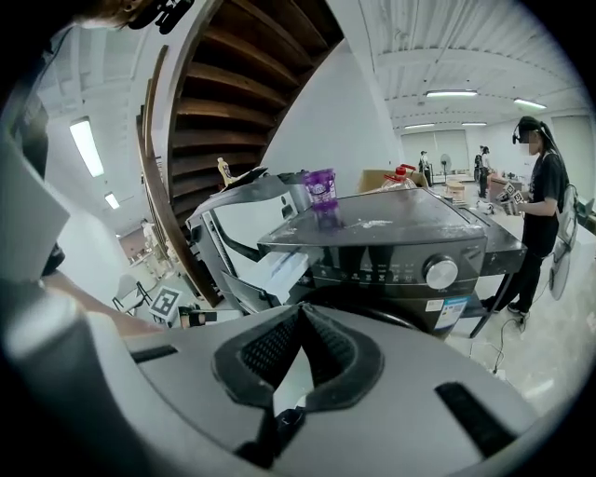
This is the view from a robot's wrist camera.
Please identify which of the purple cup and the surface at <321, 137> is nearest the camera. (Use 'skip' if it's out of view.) The purple cup is nearer.
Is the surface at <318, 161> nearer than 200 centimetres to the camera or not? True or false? true
